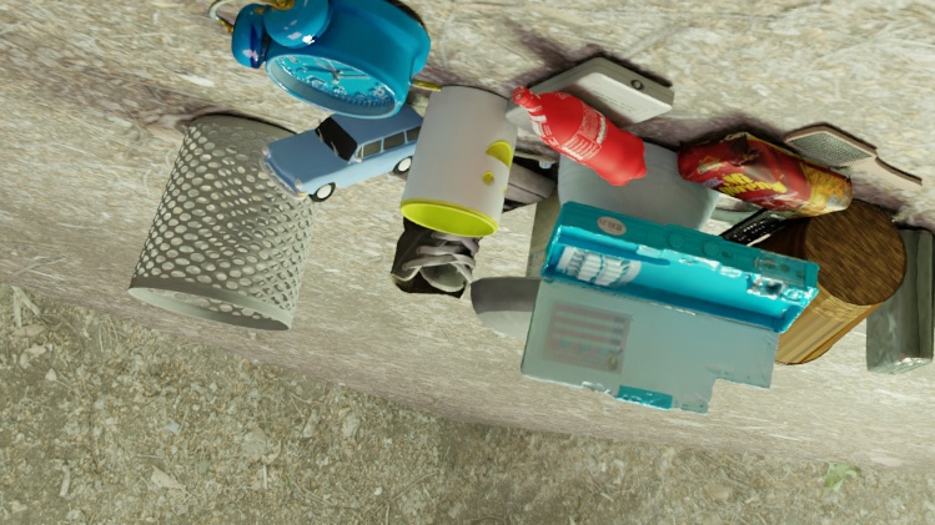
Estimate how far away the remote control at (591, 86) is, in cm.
90.3
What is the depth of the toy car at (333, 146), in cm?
95.8
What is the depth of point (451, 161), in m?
0.920
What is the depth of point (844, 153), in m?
0.923
